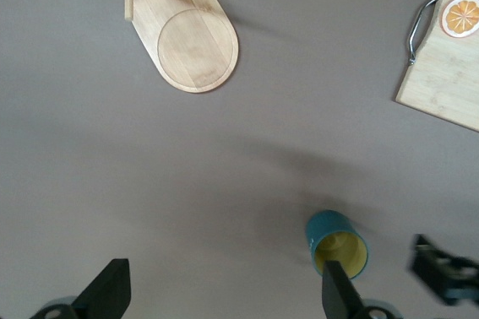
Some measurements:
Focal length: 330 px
Because of the cup, which side of the frame is the risky lane, left or right?
right
If horizontal pixel positions are counted from the image's right edge, is the cup's value smaller or larger than the gripper's?
smaller
